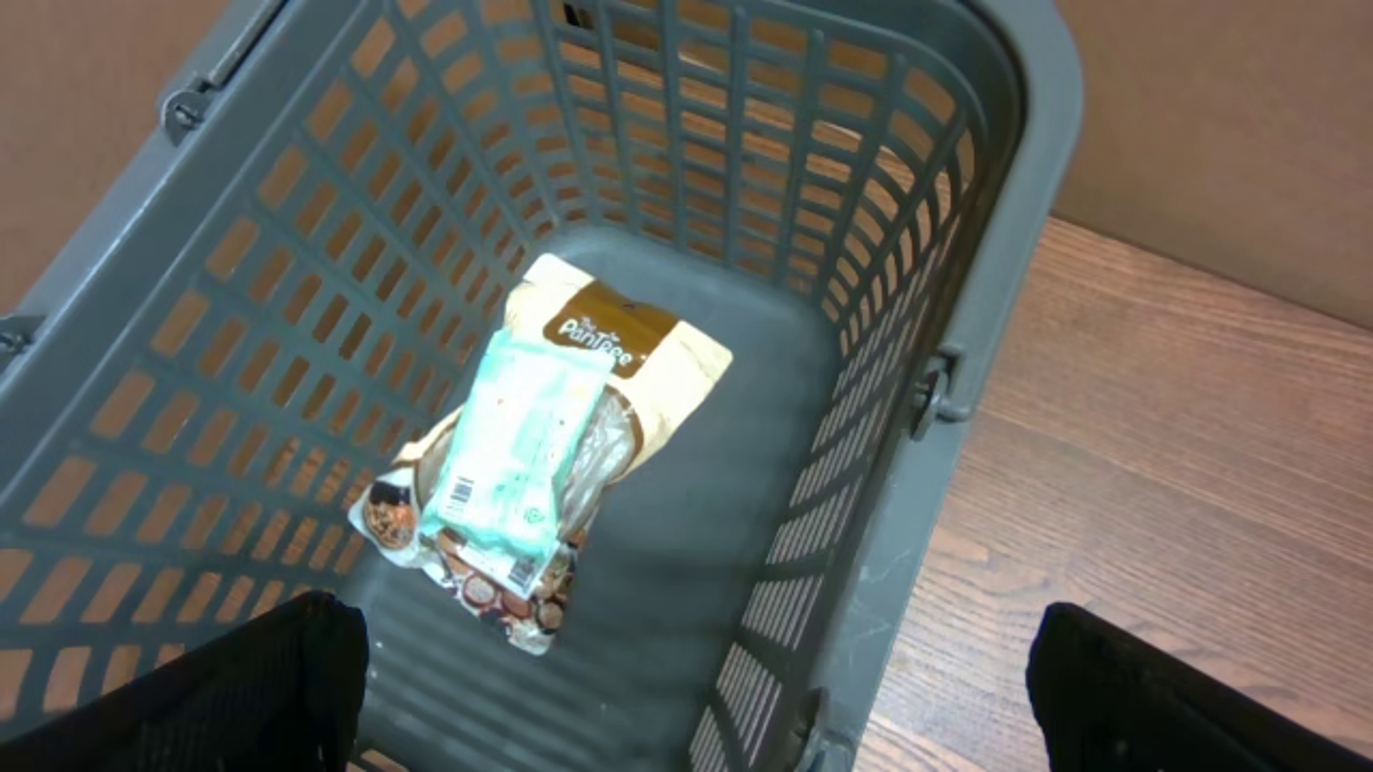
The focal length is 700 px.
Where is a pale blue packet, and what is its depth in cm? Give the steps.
Position in the image: (541, 378)
Edge pixels: (484, 550), (547, 343)
Apparent span = √((547 - 484)² + (550 - 343)²) = 216 px
Physical span ≈ 12.8 cm
Distance = focal length × physical span / apparent span = 700 × 12.8 / 216 = 41.5 cm
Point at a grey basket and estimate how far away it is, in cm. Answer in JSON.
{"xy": [784, 159], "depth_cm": 36.0}
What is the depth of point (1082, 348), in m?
0.48
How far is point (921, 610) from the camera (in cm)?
43.8
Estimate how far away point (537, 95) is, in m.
0.39
